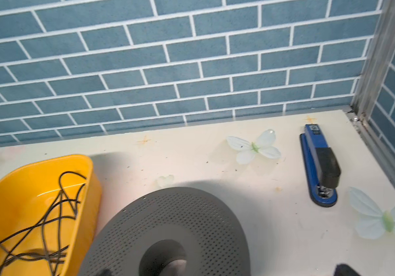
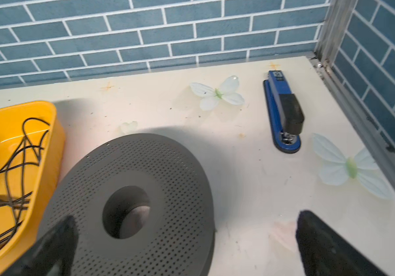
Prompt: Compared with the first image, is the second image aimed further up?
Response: no

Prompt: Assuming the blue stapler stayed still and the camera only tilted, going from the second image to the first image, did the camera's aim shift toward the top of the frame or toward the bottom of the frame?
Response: toward the top of the frame

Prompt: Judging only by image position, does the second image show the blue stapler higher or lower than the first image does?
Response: higher

